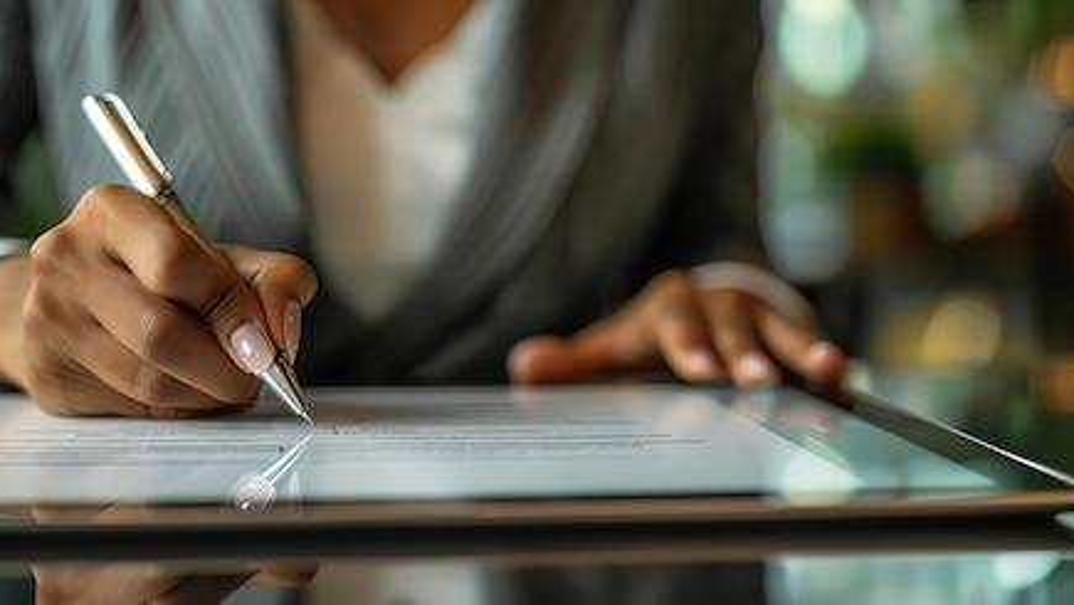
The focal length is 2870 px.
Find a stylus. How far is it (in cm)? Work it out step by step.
Position in the image: (169, 201)
Edge pixels: (95, 95), (312, 423)
Size in pixels = sqrt((312 - 95)**2 + (423 - 95)**2) = 393 px
Physical size ~ 12.4 cm
Distance = focal length * physical size / size in pixels = 2870 * 12.4 / 393 = 90.6 cm
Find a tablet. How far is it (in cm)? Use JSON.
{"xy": [344, 470], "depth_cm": 77.0}
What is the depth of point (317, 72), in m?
1.344
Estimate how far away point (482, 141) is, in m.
1.314
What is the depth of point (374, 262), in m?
1.349
